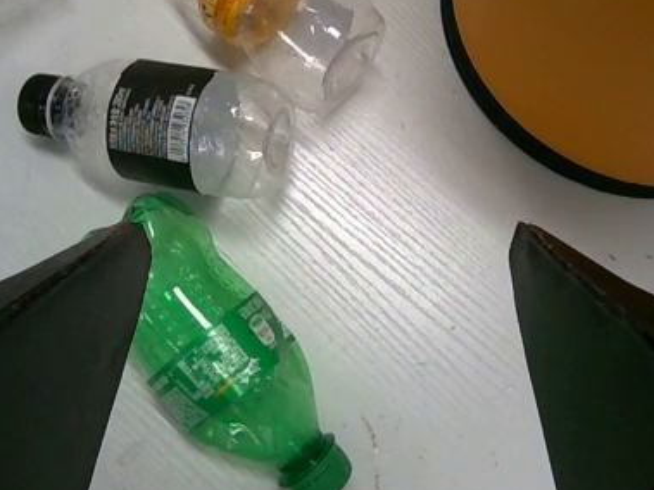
Input: Which one, the yellow-capped bottle seen at <309, 33> or the green bottle seen at <225, 366>, is closer to the gripper's fingertips?
Output: The green bottle.
Input: For the black-labelled bottle seen at <171, 125> to end up at the yellow-capped bottle seen at <309, 33>, does it shift right or left?
Output: Right.
Input: To bring the black-labelled bottle seen at <171, 125> over to the yellow-capped bottle seen at <309, 33>, does the robot need to move it down or up in the image?
Output: Up.
